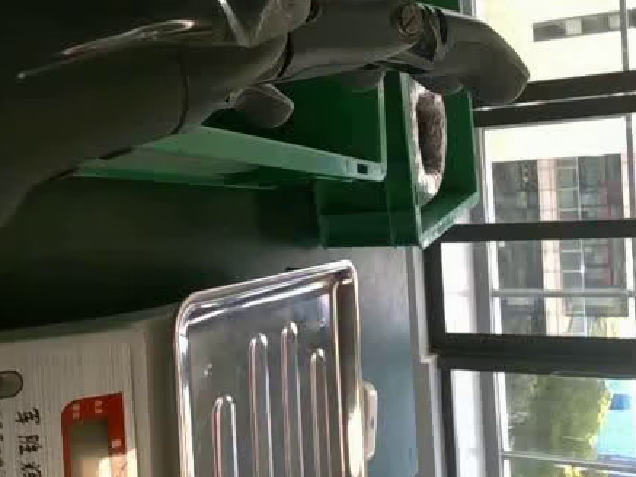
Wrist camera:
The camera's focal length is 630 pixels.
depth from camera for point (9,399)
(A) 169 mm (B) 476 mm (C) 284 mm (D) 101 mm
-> (C)
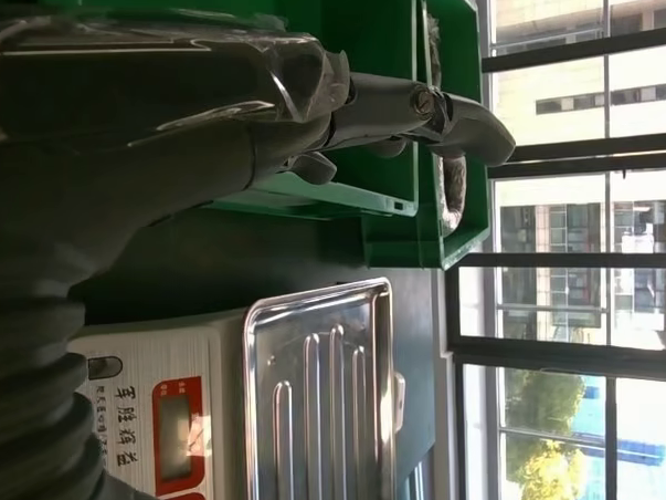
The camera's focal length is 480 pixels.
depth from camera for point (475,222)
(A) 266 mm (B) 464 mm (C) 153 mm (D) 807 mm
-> (D)
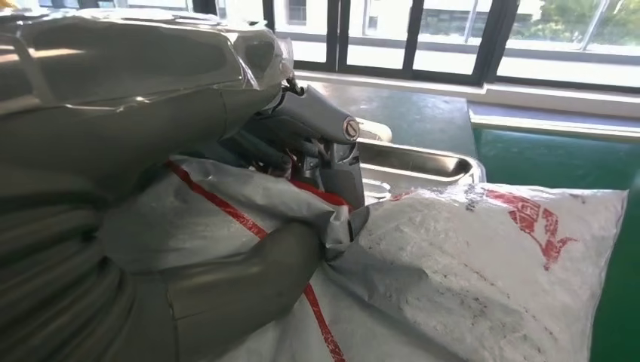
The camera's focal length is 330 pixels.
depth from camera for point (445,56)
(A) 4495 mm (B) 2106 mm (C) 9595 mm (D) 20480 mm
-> (B)
